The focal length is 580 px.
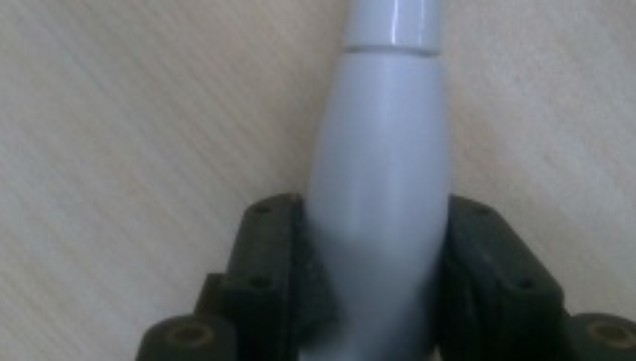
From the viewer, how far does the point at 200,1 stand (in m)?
0.109

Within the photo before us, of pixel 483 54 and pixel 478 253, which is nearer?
pixel 478 253

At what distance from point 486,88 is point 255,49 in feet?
0.144

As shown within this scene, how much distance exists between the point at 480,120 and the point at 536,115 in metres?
0.010

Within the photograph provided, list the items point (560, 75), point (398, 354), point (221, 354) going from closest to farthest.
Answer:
1. point (221, 354)
2. point (398, 354)
3. point (560, 75)

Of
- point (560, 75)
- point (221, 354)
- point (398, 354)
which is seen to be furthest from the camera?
point (560, 75)

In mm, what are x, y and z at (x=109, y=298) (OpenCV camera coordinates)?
(-43, 25, 118)

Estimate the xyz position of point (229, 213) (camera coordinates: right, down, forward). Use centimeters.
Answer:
(-1.8, 0.7, 11.4)

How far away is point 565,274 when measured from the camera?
113 millimetres

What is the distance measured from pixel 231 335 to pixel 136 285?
0.056m

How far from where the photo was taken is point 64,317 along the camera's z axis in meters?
0.119

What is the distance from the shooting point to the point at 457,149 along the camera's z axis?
0.110 meters

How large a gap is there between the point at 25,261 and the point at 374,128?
0.266 feet

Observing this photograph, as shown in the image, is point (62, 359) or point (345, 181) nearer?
point (345, 181)

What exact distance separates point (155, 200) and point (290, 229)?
0.138 ft

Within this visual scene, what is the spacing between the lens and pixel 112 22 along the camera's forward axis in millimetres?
110

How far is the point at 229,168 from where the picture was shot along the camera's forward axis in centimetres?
11.3

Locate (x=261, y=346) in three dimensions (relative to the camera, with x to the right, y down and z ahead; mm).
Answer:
(-7, 21, 71)

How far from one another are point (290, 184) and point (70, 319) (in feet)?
0.180

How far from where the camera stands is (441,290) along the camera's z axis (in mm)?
89

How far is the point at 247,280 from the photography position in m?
0.073

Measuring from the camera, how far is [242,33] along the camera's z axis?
109 millimetres
